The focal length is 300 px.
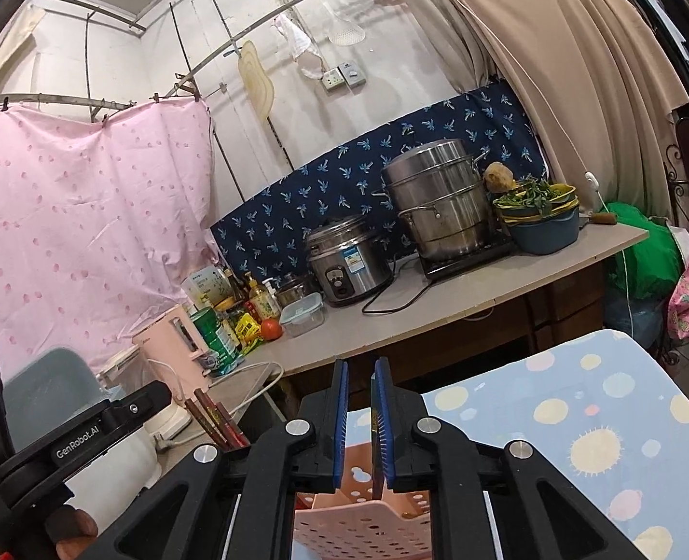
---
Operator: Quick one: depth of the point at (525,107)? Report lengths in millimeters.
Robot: 829 mm
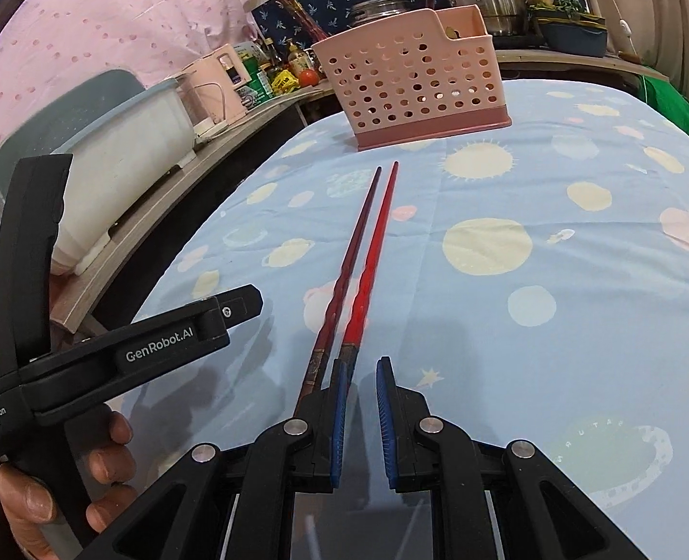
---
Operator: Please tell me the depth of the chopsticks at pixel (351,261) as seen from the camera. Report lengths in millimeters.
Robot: 195 mm
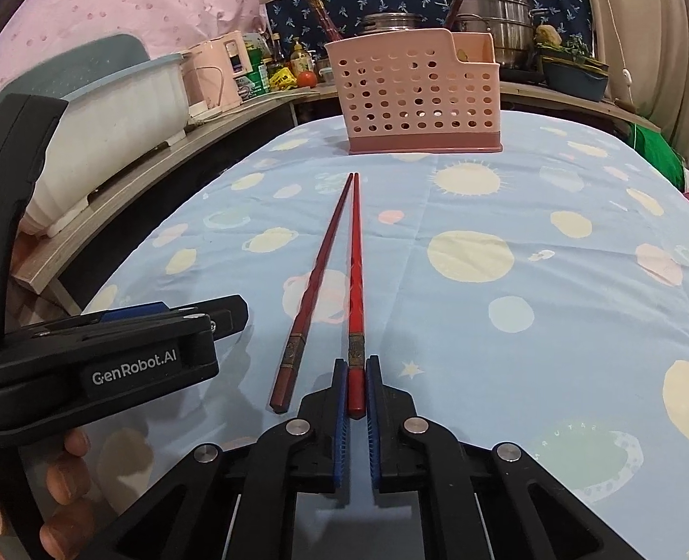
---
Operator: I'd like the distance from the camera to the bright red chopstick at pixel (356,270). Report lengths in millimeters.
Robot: 178 mm
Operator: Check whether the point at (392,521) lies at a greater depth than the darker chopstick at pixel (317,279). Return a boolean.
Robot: false
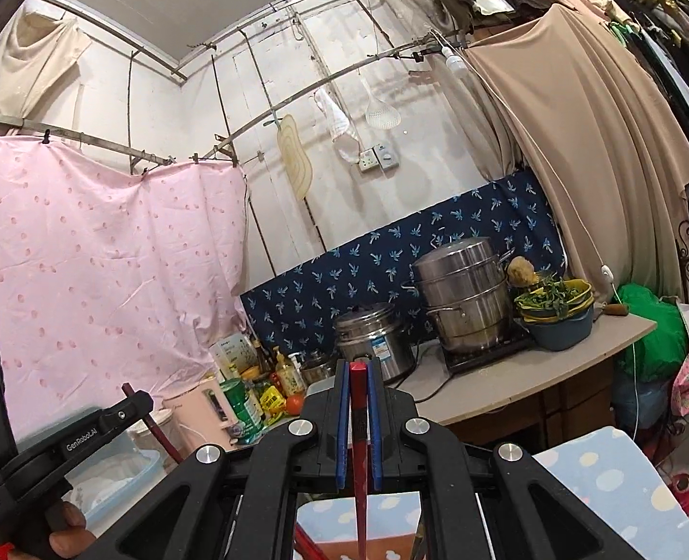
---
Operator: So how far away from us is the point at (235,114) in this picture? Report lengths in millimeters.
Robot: 1461 mm
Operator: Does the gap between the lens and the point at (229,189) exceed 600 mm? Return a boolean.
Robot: true
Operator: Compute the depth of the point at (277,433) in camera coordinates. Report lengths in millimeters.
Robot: 73 mm
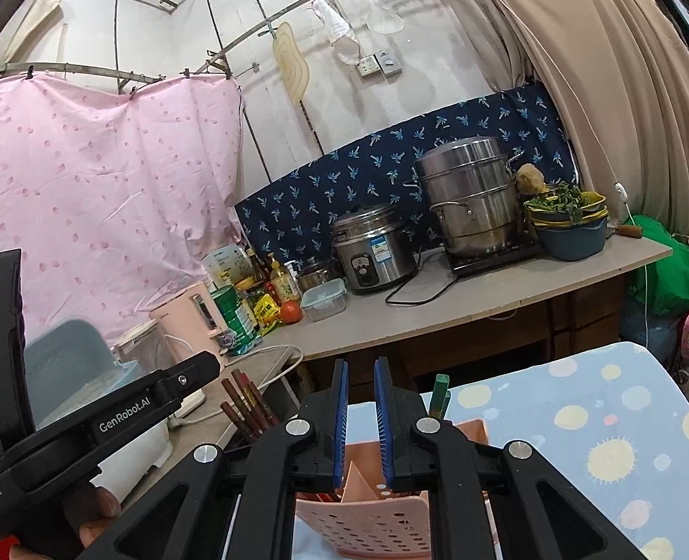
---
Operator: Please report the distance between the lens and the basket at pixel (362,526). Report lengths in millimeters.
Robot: 187 mm
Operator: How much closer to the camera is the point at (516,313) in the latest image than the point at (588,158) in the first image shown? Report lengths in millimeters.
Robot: 102 mm
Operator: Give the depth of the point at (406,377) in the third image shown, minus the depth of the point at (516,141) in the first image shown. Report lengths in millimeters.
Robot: -767 mm
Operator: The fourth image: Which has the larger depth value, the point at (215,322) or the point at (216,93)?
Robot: the point at (216,93)
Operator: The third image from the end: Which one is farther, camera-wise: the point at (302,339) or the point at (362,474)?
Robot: the point at (302,339)
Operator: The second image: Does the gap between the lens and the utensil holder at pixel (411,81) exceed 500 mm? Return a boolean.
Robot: false
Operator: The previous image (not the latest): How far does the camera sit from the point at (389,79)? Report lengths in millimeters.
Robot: 1266 mm
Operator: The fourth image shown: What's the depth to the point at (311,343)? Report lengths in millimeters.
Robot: 1374 mm
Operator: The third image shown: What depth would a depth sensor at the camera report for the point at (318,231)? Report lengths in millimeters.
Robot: 226 mm
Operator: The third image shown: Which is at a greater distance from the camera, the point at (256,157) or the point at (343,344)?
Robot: the point at (256,157)
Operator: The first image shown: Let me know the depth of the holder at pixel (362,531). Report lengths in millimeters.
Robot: 177 mm
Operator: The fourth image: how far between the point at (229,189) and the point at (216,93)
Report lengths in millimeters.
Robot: 768 mm
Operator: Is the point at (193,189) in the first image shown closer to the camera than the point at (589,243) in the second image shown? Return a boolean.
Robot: false
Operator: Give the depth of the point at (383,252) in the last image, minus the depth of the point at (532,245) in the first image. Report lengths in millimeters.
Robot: 259 mm
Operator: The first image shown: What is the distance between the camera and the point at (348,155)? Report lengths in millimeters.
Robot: 1112 mm
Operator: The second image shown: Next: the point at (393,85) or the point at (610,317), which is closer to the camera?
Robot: the point at (610,317)
